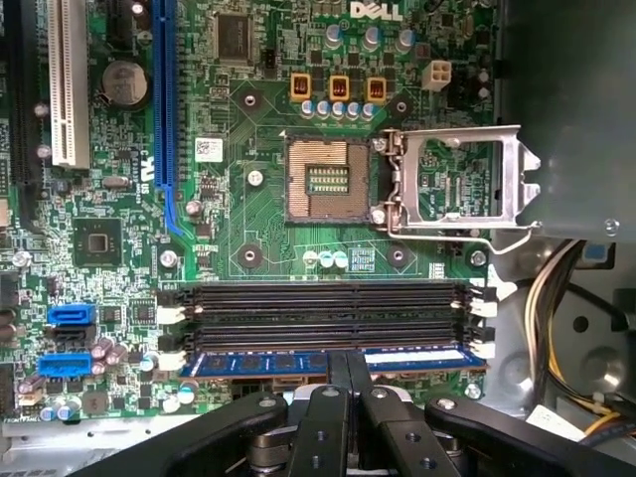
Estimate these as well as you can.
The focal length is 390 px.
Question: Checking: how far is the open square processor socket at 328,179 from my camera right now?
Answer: 195 mm

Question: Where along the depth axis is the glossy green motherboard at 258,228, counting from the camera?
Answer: 194 mm

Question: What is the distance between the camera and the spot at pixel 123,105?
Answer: 181 mm

